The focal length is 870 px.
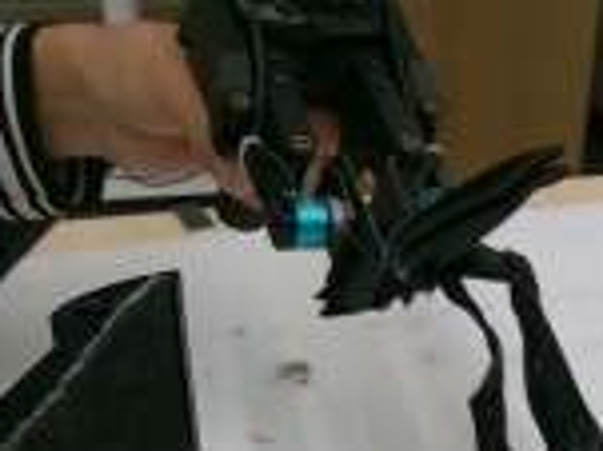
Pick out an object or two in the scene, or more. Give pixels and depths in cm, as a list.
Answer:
- dangling strap (545, 405): 23.7 cm

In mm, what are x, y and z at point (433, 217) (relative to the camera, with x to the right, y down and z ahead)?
(33, -2, 211)

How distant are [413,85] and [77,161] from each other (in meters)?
0.155

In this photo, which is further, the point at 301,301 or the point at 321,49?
the point at 301,301

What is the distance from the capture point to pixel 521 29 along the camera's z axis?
1986 mm

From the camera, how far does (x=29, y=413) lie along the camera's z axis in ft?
0.233

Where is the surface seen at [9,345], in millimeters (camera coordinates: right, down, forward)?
(-154, 66, 498)

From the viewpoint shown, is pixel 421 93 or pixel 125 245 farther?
pixel 125 245

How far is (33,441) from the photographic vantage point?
0.230ft

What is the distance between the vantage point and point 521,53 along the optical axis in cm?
200.9

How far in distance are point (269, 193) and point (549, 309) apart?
301 millimetres

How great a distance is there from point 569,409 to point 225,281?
1.123 ft

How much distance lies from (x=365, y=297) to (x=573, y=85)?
1.960 metres

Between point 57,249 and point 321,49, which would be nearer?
point 321,49

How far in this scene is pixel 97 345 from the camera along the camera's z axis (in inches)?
3.22

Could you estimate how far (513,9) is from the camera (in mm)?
1963

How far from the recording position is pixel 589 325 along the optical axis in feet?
1.581

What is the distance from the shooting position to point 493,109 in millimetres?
2056
